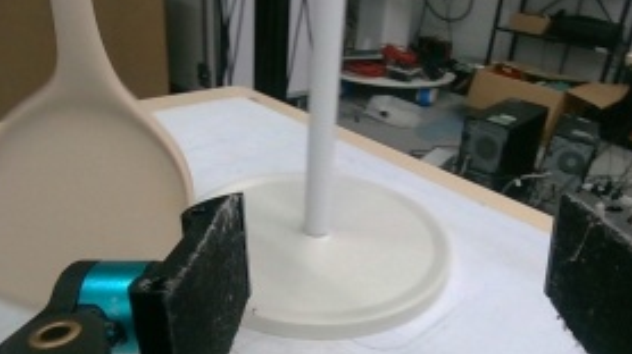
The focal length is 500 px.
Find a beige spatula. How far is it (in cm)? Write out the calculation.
Location: (85, 191)
Edges: (13, 110), (180, 155)
Size in the image = √((180 − 13)² + (155 − 110)²) = 173 px
Actual size ≈ 6.4 cm
Depth = focal length × actual size ÷ size in the image = 500 × 6.4 ÷ 173 = 18.5 cm
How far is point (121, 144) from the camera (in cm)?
19.2
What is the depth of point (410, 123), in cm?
269.9
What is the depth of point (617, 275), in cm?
8.0
